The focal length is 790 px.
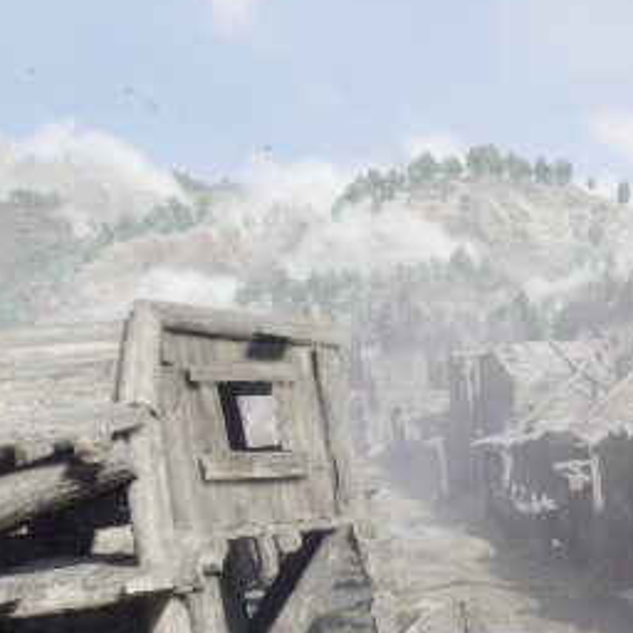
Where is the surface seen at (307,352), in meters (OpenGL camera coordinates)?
(-0.05, -0.56, -11.22)

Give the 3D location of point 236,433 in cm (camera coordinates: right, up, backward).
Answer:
(-142, -230, -1540)

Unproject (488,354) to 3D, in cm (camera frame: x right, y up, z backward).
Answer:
(1313, -301, -5952)

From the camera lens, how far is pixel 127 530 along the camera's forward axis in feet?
34.9

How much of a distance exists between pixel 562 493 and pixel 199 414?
76.9 feet

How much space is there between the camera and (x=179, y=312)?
11164 millimetres

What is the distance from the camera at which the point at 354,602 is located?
1917 cm

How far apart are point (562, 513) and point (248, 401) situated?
35896mm

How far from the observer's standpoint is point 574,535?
97.7 ft

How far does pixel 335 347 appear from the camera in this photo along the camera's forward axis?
11.2m

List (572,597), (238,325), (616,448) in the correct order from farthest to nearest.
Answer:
(616,448), (572,597), (238,325)

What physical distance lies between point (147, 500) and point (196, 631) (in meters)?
2.87

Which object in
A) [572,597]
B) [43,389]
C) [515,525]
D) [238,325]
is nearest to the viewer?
[43,389]

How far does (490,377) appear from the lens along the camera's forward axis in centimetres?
5956

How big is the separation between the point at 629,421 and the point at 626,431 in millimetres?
11864

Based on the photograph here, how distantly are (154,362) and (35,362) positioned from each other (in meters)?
1.33

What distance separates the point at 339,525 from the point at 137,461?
330 cm

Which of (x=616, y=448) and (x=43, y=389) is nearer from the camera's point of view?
(x=43, y=389)

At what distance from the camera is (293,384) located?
11.1 m

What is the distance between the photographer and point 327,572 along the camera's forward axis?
10.7 meters

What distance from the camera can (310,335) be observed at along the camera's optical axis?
36.7 ft

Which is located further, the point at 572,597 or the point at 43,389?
the point at 572,597
